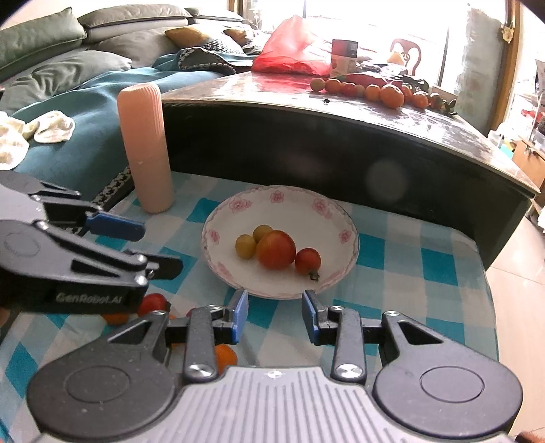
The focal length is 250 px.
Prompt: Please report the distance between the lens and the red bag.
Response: 0.588 m.

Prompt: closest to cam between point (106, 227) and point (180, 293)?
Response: Point (106, 227).

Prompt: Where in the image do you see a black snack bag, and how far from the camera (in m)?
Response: I can't answer that: there isn't a black snack bag in the photo.

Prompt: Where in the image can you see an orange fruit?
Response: (227, 356)

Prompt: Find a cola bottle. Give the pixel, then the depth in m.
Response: There isn't a cola bottle in this view.

